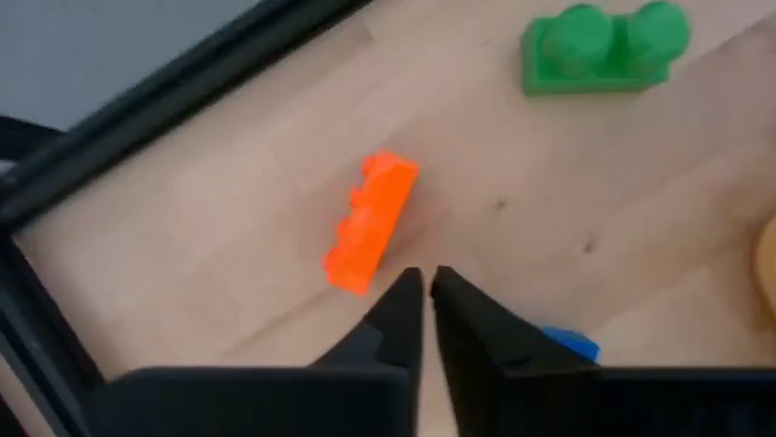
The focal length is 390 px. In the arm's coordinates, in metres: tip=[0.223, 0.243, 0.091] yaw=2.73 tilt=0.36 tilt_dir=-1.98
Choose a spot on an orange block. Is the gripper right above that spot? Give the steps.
Orange block: pixel (372, 221)
Where the gripper would land: (411, 259)
Error right in the image ≈ -0.019 m
Error up in the image ≈ 0.020 m
Image right, in the arm's axes = (cos(yaw), sin(yaw)) = (cos(2.73), sin(2.73)) = (-0.916, 0.400)
Image up, in the arm's axes = (-sin(yaw), cos(yaw)) = (-0.400, -0.916)
Move = error right · image right + error up · image up = -0.019 · (-0.916, 0.400) + 0.020 · (-0.400, -0.916) = (0.009, -0.026) m
New position = tip + move = (0.223, 0.243) + (0.009, -0.026) = (0.232, 0.217) m
Length of the move = √(0.009² + (-0.026)²) = 0.028 m
Lined up (within 0.02 m)? 0.028 ≥ 0.02, so no
